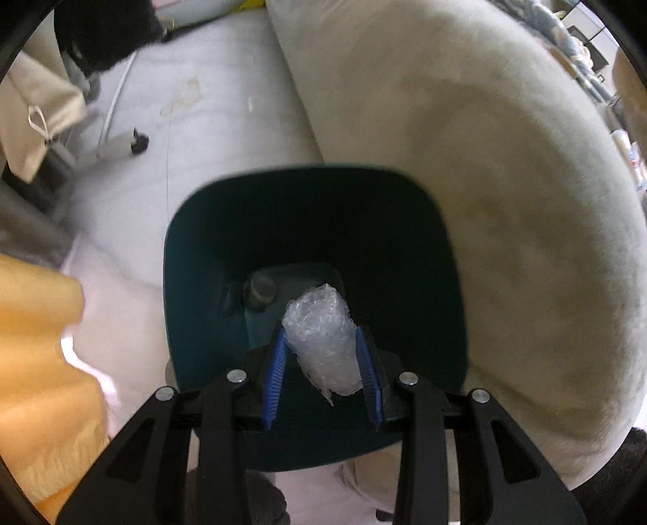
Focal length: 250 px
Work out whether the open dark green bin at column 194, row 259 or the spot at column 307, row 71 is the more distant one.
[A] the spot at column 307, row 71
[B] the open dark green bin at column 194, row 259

A

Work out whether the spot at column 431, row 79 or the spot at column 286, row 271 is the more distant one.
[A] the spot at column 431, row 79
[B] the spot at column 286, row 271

B

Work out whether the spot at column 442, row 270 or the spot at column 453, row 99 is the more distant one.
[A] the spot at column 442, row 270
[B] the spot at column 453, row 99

A

